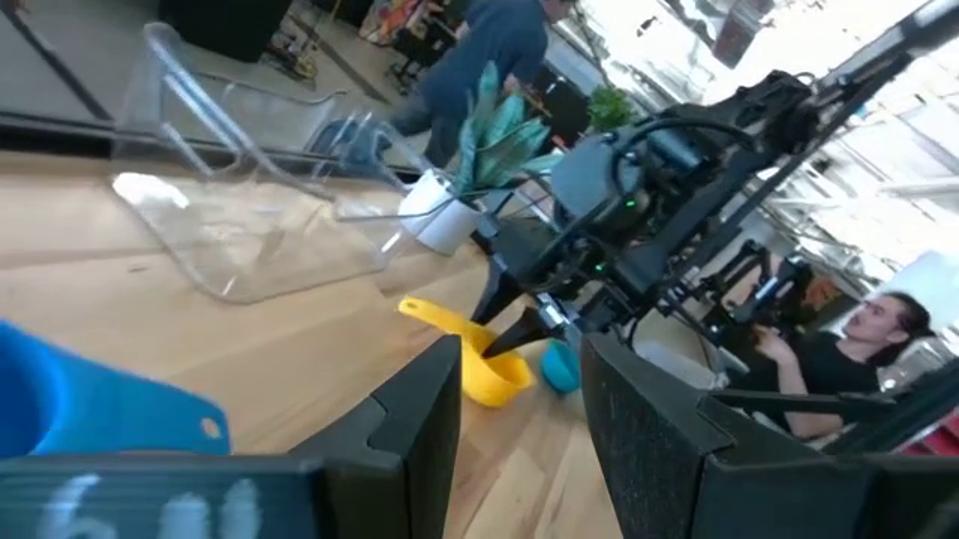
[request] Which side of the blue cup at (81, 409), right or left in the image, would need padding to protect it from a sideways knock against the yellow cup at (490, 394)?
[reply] right
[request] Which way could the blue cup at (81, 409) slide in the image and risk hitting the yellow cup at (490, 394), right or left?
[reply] right
